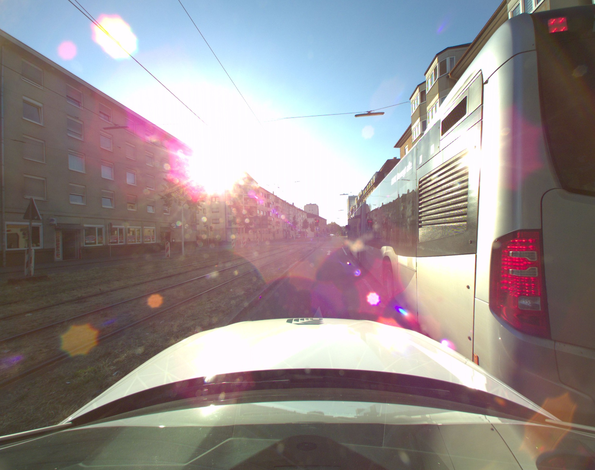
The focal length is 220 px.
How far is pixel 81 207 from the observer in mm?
18710

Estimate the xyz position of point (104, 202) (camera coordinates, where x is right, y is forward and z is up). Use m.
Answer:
(-20.43, 23.10, 3.21)

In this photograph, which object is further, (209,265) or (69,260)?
(69,260)

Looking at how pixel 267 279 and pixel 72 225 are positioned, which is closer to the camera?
pixel 267 279

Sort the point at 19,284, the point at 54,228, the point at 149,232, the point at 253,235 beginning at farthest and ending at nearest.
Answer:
the point at 253,235, the point at 149,232, the point at 54,228, the point at 19,284

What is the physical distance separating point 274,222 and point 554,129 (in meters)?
77.3

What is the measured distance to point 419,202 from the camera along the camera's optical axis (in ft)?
9.79

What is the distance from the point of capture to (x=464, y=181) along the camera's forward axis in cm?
191

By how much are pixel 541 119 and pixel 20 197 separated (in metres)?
24.7

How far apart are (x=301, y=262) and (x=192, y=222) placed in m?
27.1

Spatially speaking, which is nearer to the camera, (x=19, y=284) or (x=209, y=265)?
(x=19, y=284)

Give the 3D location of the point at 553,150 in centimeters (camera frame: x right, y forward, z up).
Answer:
(162, 143, 53)

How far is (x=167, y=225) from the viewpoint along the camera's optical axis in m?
28.6

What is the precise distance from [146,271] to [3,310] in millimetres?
5277

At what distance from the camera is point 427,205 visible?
2703 millimetres

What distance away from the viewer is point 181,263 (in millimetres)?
13031

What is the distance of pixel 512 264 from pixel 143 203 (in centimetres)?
3044

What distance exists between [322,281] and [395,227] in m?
3.64

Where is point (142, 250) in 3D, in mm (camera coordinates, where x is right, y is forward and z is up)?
(-17653, 24722, -1821)

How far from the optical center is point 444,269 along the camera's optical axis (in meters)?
2.25

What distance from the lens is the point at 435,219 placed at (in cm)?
245

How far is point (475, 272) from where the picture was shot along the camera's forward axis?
1.73 meters

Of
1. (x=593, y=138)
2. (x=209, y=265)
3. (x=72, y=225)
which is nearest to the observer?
(x=593, y=138)
